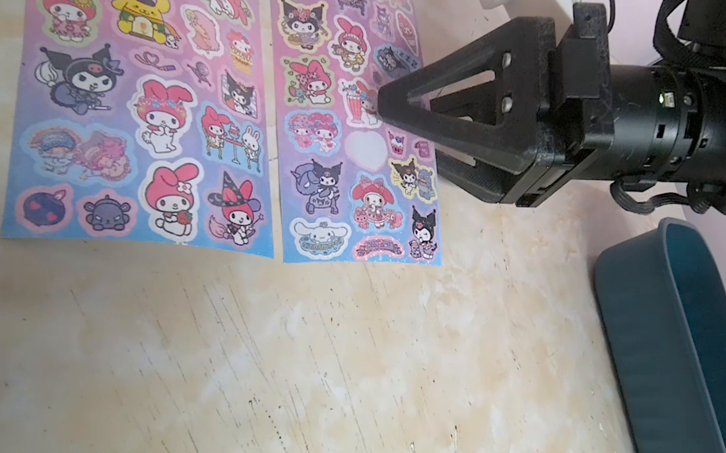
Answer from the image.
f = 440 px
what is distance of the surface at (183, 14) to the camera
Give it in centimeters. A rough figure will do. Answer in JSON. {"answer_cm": 19}
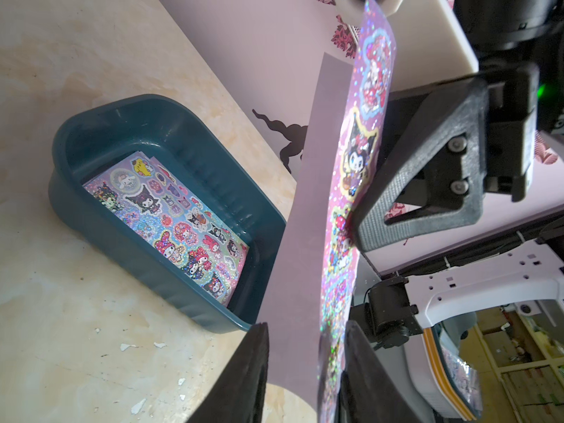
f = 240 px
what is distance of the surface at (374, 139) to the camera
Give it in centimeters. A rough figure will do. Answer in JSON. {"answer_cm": 10}
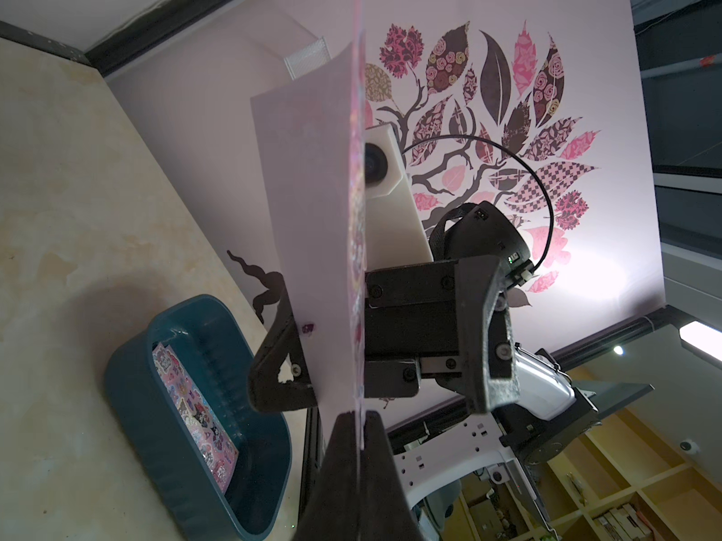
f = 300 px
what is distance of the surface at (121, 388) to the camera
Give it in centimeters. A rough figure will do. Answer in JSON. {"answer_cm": 27}
